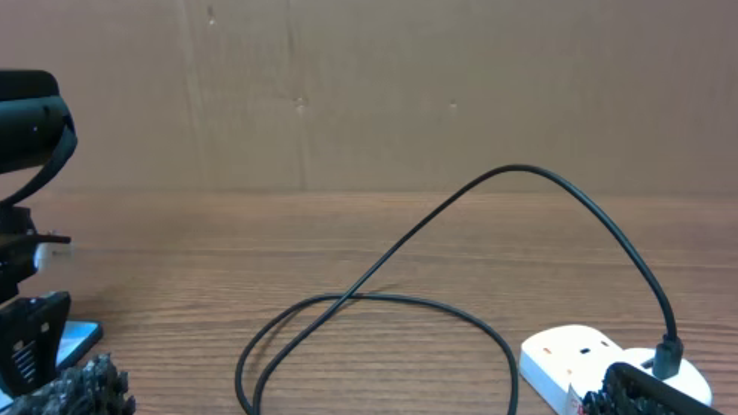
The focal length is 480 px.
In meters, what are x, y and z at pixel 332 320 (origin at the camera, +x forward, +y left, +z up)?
(0.403, 0.030, -0.094)

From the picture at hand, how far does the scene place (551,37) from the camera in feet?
1.773

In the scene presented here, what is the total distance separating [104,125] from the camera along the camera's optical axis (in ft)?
2.166

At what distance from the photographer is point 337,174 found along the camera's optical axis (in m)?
0.642

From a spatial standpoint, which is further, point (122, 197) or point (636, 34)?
point (122, 197)

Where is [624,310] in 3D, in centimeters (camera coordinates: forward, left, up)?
(39.7, -21.1, -8.5)

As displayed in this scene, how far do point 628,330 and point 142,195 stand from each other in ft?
2.000

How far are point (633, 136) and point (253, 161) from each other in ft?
1.562

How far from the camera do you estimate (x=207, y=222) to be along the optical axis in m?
0.583

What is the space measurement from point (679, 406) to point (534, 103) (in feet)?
1.778

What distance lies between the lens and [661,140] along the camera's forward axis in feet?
1.862

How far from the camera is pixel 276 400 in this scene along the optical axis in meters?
0.328

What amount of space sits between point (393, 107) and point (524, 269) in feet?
0.846

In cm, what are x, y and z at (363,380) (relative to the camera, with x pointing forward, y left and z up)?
(34.2, 0.4, -12.3)

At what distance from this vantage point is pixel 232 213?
602 mm

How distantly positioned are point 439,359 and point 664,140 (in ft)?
1.347

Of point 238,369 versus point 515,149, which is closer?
point 238,369

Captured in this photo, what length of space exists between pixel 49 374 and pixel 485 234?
40.5 centimetres

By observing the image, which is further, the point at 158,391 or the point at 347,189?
the point at 347,189

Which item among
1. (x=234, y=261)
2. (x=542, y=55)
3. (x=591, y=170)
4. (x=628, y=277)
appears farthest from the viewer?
(x=591, y=170)

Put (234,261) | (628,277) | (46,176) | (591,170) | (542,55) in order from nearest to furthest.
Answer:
(46,176) → (628,277) → (234,261) → (542,55) → (591,170)

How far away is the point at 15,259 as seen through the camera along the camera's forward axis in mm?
304

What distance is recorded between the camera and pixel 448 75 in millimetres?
572
